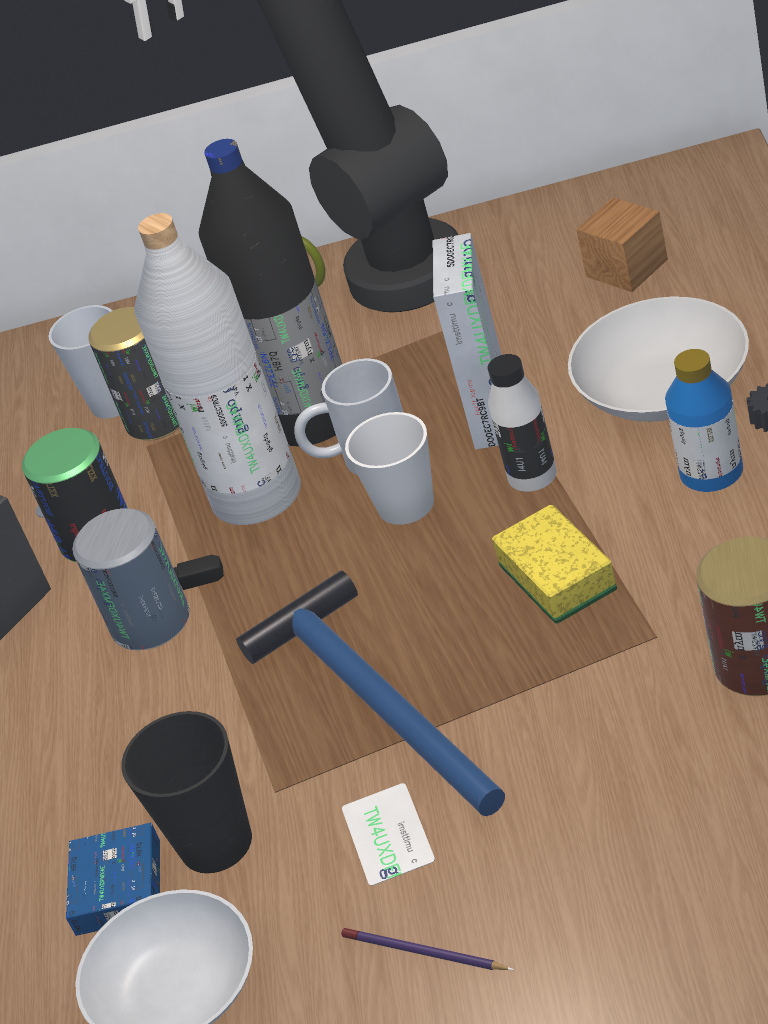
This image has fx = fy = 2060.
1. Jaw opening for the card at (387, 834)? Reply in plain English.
roughly 0.2 ft
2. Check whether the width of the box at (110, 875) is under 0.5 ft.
yes
